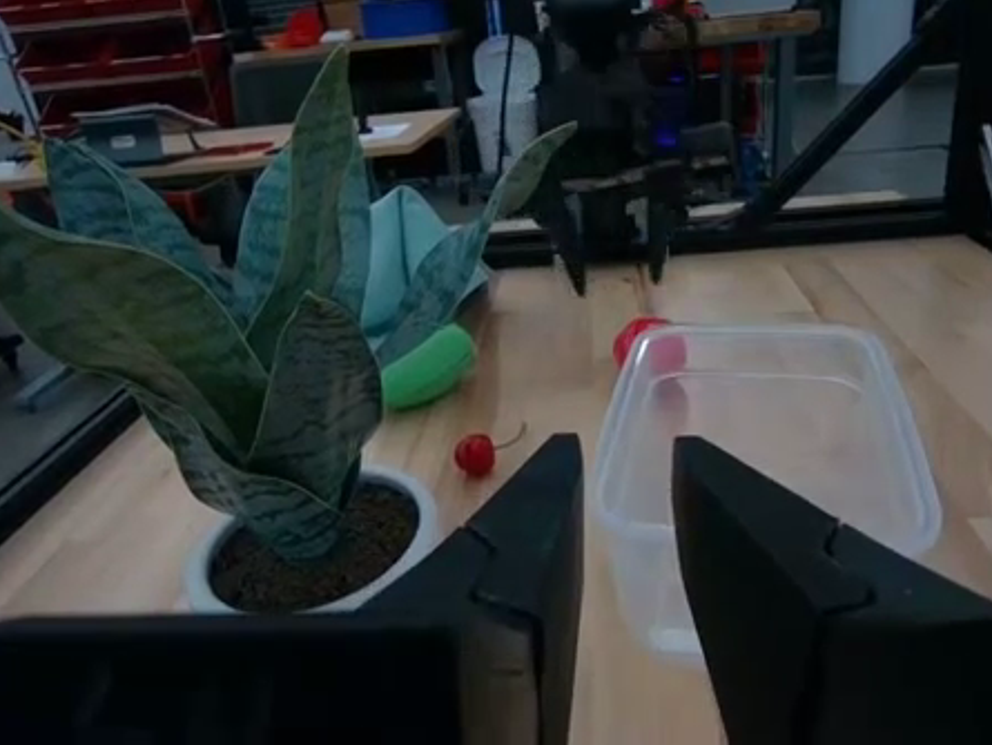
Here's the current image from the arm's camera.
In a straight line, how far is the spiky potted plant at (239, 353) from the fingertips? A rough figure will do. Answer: ~14 centimetres
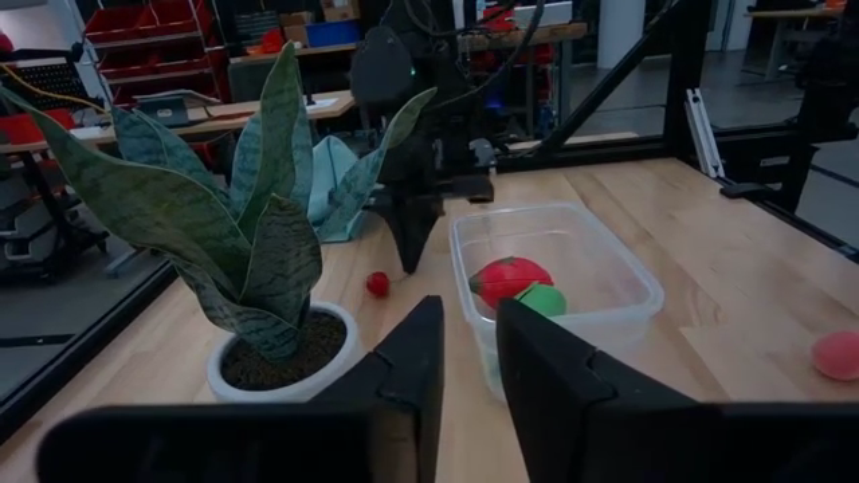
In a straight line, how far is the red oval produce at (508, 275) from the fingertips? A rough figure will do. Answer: ~27 centimetres
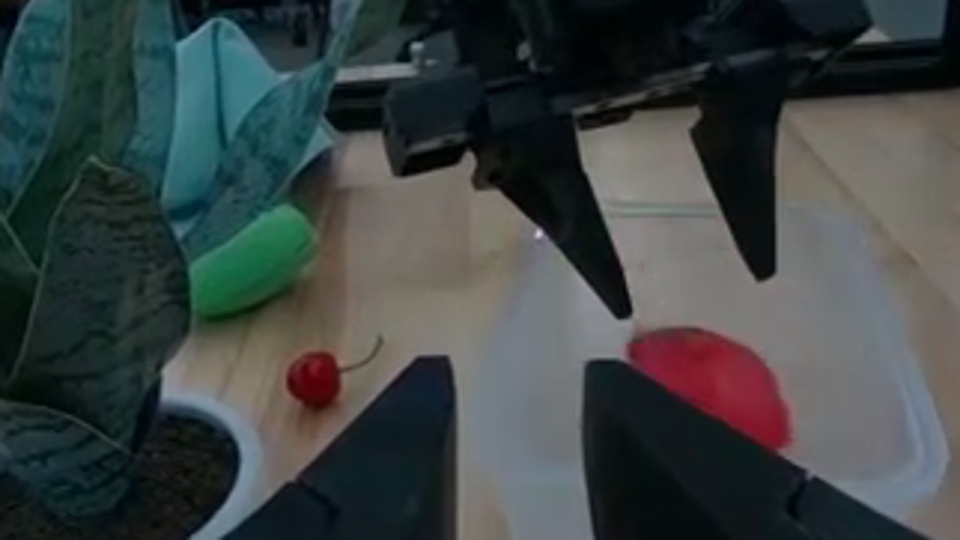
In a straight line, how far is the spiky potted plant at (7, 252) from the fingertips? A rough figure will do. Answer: ~14 centimetres
